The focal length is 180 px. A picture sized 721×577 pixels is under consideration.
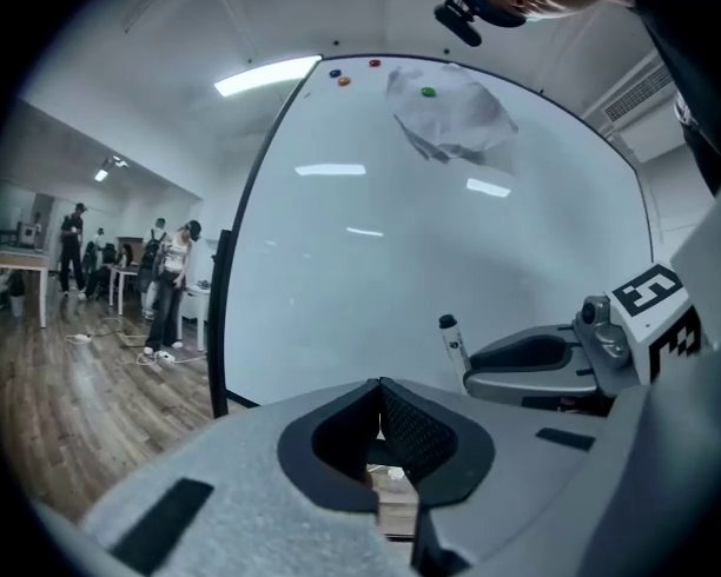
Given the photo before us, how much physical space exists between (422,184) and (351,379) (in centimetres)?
32.4

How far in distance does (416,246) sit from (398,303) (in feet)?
0.282

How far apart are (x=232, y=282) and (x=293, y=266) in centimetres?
13.3

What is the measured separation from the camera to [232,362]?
29.2 cm

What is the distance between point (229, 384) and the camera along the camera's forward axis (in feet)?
0.965

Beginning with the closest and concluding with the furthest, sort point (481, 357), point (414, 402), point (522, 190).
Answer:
1. point (414, 402)
2. point (481, 357)
3. point (522, 190)

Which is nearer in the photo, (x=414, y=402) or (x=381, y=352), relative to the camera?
(x=414, y=402)

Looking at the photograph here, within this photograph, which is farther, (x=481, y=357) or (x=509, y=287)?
(x=509, y=287)

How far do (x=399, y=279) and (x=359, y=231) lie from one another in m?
0.093

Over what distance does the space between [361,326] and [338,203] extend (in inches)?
7.64

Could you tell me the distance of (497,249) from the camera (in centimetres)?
22.6

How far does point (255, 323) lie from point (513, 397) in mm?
352

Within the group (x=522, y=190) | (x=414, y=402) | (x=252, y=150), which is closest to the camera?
(x=414, y=402)

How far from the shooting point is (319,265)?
26.7cm

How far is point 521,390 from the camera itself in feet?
0.282

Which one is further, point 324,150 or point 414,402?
point 324,150

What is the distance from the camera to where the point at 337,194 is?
265 millimetres

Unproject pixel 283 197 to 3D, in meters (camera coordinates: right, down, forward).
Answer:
(-0.136, -0.158, 0.280)

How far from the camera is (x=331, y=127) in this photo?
27.1 cm

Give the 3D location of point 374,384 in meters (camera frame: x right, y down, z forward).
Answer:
(0.007, 0.055, 0.094)

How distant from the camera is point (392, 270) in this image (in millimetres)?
251

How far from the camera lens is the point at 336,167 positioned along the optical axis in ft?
0.876

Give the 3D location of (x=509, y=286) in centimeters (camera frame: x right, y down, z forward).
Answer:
(22.8, -0.3, 22.2)
